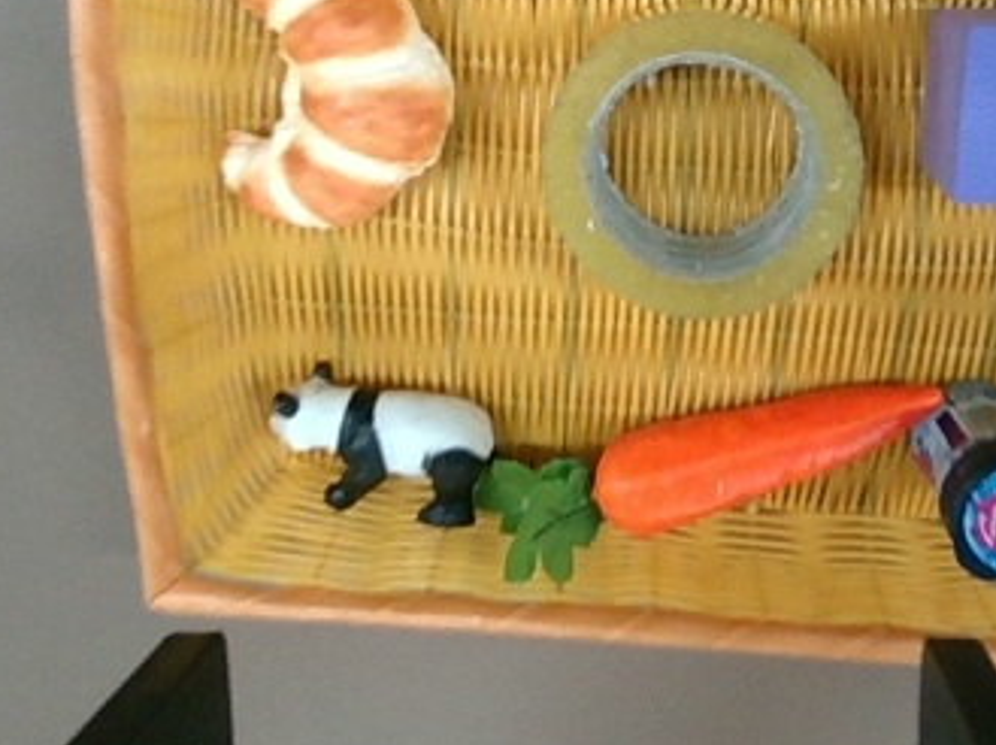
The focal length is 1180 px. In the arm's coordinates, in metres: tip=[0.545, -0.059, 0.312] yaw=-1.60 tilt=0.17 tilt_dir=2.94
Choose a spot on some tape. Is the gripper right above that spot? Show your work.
Tape: pixel (676, 274)
Going straight down, the gripper lands at: (640, 248)
Gap right in the image: about 0.013 m
Gap up in the image: about -0.009 m
Image right, in the arm's axes = (cos(yaw), sin(yaw)) = (cos(-1.60), sin(-1.60)) = (-0.029, -1.000)
Image up, in the arm's axes = (-sin(yaw), cos(yaw)) = (1.000, -0.029)
Move = gap right * image right + gap up * image up = 0.013 * (-0.029, -1.000) + (-0.009) * (1.000, -0.029) = (-0.009, -0.013) m
Goal = tip + move = (0.545, -0.059) + (-0.009, -0.013) = (0.536, -0.072) m
Length of the move = sqrt((-0.009)^2 + (-0.013)^2) = 0.016 m
Lined up (within 0.02 m)? 0.016 < 0.02, so yes
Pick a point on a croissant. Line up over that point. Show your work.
Croissant: pixel (367, 86)
Going straight down, the gripper lands at: (640, 248)
Gap right in the image: about -0.093 m
Gap up in the image: about 0.061 m
Image right, in the arm's axes = (cos(yaw), sin(yaw)) = (cos(-1.60), sin(-1.60)) = (-0.029, -1.000)
Image up, in the arm's axes = (-sin(yaw), cos(yaw)) = (1.000, -0.029)
Move = gap right * image right + gap up * image up = -0.093 * (-0.029, -1.000) + 0.061 * (1.000, -0.029) = (0.064, 0.091) m
Goal = tip + move = (0.545, -0.059) + (0.064, 0.091) = (0.609, 0.032) m
Length of the move = sqrt(0.064^2 + 0.091^2) = 0.111 m
Already lined up (within 0.02 m)? 0.111 >= 0.02, so no
